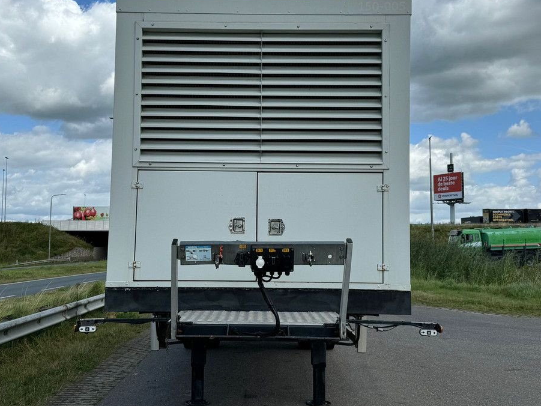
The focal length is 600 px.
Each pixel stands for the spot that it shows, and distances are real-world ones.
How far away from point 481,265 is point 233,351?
49.2ft

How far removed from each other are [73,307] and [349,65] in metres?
6.03

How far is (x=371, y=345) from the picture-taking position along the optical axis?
862cm

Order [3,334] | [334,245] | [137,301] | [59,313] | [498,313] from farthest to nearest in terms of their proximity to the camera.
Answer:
[498,313], [59,313], [3,334], [137,301], [334,245]

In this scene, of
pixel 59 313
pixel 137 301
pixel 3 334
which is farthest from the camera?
pixel 59 313

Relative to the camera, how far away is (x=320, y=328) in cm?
430

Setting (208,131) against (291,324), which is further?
(208,131)

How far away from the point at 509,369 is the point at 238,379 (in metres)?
3.18

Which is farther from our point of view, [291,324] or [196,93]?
[196,93]

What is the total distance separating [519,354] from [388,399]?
3272 mm

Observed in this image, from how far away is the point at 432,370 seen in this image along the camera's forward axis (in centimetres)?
692

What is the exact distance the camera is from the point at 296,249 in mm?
4083

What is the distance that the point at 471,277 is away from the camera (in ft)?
67.2

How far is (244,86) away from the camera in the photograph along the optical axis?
530cm

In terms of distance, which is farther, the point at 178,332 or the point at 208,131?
the point at 208,131

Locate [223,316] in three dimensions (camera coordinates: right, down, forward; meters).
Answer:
(-0.36, 0.87, 4.61)

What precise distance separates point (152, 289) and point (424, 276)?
18197 millimetres

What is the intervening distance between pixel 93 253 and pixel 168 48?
67335 mm

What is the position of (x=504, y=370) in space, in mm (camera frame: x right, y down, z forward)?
(2684, 1921, 6953)

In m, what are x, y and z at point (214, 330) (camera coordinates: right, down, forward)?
(-0.40, 0.91, 4.28)

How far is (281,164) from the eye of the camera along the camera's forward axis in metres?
5.19

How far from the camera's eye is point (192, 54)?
533 cm

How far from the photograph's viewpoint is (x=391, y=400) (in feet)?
18.1
